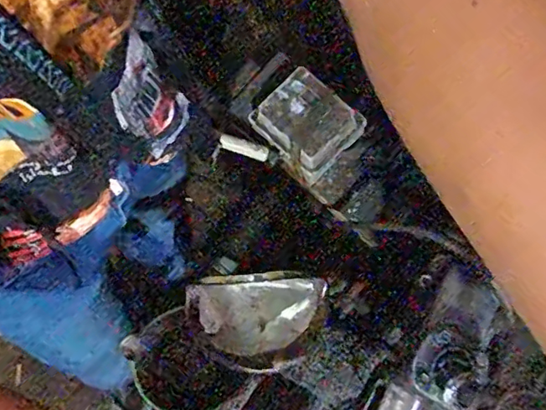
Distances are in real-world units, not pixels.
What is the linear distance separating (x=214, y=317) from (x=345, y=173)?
25.9cm

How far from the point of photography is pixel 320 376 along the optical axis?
0.565 m

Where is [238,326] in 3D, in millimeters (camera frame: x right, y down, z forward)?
(-38, 133, 578)

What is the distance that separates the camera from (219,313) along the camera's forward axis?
583mm

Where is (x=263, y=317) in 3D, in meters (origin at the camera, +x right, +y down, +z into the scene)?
(-0.010, 0.122, 0.573)

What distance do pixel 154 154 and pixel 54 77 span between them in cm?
23.3

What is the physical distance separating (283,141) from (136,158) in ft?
0.758

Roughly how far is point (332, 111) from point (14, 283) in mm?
413

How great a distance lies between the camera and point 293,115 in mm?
683

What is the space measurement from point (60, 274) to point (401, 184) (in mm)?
417

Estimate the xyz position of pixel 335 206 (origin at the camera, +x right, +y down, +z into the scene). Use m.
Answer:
(0.084, 0.002, 0.699)

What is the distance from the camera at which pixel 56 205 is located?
474 millimetres

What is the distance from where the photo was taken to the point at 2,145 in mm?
332

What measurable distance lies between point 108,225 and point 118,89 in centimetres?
19.5

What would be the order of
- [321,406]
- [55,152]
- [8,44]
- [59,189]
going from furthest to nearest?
[321,406] → [59,189] → [55,152] → [8,44]

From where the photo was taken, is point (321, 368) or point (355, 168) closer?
point (321, 368)

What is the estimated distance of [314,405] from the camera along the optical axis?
22.24 inches

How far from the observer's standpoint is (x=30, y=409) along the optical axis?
0.394 meters

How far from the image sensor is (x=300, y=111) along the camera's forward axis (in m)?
0.684

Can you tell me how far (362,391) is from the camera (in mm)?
553

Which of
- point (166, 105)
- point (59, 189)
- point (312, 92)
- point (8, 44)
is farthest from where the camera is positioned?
point (312, 92)

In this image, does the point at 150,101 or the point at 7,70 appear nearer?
the point at 7,70

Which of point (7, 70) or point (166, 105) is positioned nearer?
point (7, 70)
